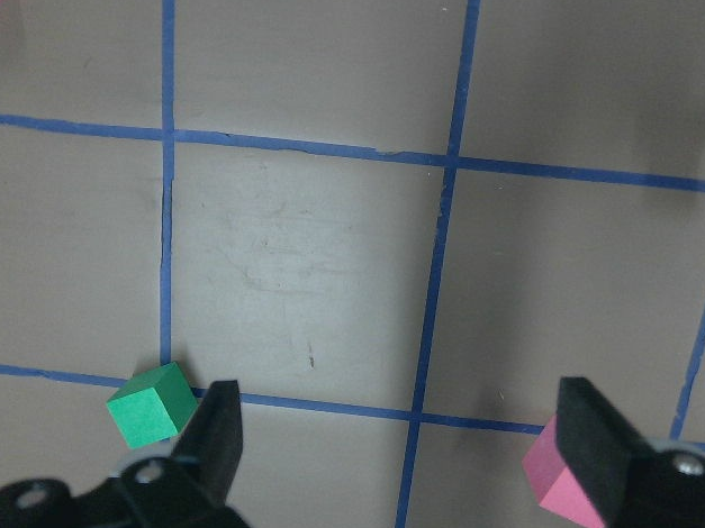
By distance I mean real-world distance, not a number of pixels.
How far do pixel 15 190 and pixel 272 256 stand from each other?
23.3 centimetres

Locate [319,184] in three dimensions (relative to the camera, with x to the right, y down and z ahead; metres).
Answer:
(-0.028, -0.067, 0.446)

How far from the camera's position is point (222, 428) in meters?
0.125

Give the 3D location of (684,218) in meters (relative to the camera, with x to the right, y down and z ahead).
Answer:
(0.277, -0.038, 0.434)

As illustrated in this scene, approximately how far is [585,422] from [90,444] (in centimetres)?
52.6

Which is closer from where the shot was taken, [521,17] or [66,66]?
[521,17]

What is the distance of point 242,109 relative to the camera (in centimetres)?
43.5

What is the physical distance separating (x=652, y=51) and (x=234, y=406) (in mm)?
427

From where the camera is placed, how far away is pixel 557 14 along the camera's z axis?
402 millimetres

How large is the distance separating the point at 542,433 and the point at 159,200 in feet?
1.327

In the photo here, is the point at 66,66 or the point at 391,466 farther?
the point at 391,466

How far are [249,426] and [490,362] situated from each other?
236mm

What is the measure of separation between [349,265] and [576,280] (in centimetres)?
19.7

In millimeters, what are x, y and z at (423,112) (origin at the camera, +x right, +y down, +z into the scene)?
(58, -123, 426)

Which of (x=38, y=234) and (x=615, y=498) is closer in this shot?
(x=615, y=498)

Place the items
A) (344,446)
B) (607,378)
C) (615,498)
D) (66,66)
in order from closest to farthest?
(615,498) → (66,66) → (607,378) → (344,446)

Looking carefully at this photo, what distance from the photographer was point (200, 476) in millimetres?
110

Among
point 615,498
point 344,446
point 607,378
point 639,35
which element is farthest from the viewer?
point 344,446

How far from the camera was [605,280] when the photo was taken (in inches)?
17.73

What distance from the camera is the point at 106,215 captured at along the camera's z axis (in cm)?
46.4

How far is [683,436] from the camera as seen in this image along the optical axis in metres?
0.481

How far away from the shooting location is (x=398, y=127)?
430 millimetres

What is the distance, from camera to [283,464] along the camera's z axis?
515mm
